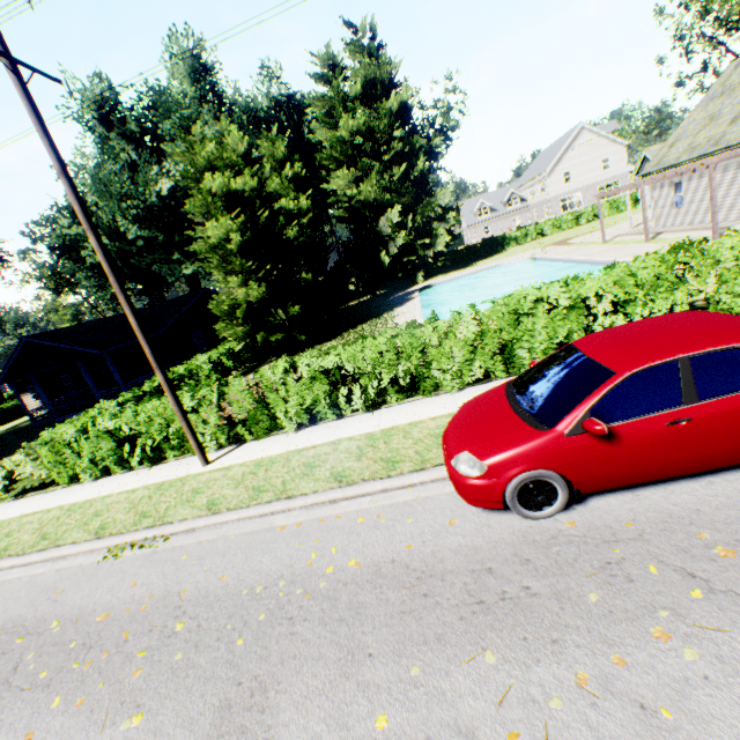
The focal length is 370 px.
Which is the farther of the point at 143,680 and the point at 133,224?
the point at 133,224

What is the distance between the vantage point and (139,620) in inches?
197

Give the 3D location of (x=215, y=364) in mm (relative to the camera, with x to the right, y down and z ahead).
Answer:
(-7979, -269, 19125)

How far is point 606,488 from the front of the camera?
4348 mm

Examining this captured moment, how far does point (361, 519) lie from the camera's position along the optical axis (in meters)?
5.57

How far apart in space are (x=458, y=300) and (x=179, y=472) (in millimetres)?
29333

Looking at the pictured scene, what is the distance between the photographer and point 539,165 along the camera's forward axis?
5712 cm

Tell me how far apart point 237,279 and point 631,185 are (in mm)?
21860

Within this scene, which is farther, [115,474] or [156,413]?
[115,474]

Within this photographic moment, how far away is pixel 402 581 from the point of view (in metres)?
4.29

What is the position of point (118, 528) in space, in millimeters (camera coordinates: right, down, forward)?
(-5090, 3218, 7488)

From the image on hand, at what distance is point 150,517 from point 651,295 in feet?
37.4

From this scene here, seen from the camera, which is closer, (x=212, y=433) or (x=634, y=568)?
(x=634, y=568)

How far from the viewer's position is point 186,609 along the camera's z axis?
4926mm

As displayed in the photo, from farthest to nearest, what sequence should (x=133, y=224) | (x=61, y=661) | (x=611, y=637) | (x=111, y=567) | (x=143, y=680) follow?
(x=133, y=224) → (x=111, y=567) → (x=61, y=661) → (x=143, y=680) → (x=611, y=637)

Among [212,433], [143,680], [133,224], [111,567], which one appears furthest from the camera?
[133,224]

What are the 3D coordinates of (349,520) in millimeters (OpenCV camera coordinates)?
(-308, 2299, 5637)

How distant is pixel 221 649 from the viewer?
4.18 meters

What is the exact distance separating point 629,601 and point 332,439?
5980 mm

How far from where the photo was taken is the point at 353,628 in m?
3.91

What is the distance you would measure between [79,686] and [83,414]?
418 inches

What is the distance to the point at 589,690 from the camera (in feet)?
9.21

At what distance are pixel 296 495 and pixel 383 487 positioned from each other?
1.63 metres
